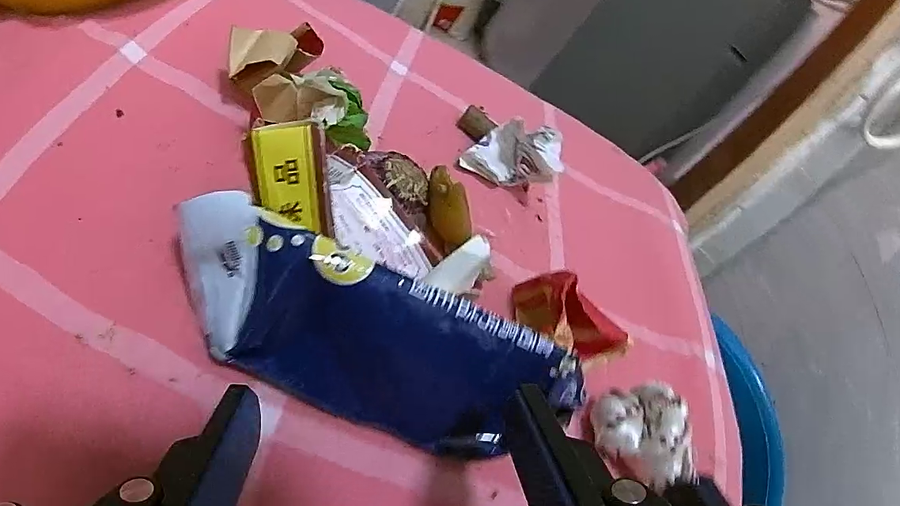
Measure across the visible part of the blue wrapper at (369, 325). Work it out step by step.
Real size ≈ 4.2 cm
Endpoints: (329, 411), (395, 272)
Apparent size = √((395 − 329)² + (411 − 272)²) = 154 px
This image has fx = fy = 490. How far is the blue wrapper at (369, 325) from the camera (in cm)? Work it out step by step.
Distance = focal length × real size / apparent size = 490 × 4.2 / 154 = 13.4 cm
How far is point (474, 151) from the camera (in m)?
0.227
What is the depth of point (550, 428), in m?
0.094
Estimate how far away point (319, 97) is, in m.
0.168
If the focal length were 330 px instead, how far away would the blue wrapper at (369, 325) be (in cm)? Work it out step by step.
Distance = focal length × real size / apparent size = 330 × 4.2 / 154 = 9.0 cm
